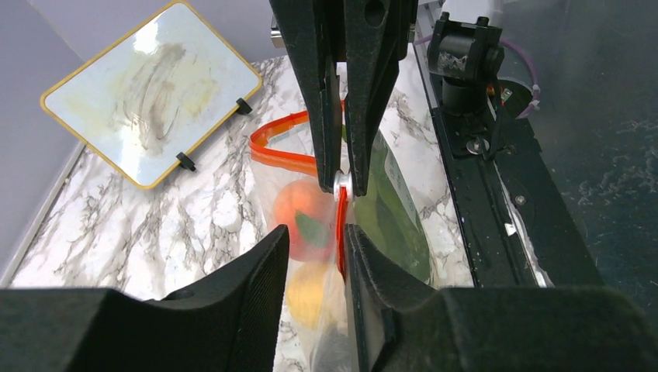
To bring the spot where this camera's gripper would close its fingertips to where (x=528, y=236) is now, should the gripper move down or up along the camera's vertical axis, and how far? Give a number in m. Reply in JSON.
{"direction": "down", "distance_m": 0.036}

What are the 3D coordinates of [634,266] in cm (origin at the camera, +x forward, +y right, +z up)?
(34.8, 31.6, -8.0)

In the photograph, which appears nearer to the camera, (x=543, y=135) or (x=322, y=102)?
(x=322, y=102)

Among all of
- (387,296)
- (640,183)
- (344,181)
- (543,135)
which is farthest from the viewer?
(543,135)

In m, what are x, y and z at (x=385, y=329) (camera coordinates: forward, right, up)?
(0.048, 0.008, -0.020)

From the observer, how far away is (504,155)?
0.46 metres

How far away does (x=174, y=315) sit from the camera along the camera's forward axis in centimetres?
4.2

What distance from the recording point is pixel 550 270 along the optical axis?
0.36 metres

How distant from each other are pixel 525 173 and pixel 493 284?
0.522 feet

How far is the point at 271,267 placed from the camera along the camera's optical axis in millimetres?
104

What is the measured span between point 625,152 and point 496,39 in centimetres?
21.7

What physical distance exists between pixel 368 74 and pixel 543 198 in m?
0.37

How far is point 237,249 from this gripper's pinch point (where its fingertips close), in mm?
358

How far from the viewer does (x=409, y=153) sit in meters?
0.50

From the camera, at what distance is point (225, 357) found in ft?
0.20

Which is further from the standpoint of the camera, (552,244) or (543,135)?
(543,135)

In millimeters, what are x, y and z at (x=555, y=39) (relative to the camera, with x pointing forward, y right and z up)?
(563, 378, 255)

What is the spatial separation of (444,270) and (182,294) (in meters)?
0.37

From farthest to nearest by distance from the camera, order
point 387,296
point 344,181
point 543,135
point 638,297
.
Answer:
1. point 543,135
2. point 638,297
3. point 344,181
4. point 387,296

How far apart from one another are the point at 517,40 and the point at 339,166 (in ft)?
1.92

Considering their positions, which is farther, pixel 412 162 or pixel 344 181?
pixel 412 162

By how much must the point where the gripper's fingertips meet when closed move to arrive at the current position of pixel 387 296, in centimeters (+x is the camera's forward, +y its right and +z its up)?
(-7.6, 1.9, -0.5)

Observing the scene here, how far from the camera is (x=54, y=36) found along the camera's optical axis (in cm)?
73.0

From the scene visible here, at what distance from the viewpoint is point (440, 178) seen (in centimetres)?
46.5

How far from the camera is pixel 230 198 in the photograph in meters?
0.54

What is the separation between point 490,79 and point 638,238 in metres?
0.25

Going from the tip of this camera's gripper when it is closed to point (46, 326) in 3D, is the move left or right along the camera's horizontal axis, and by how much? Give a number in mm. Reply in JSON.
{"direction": "left", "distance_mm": 19}
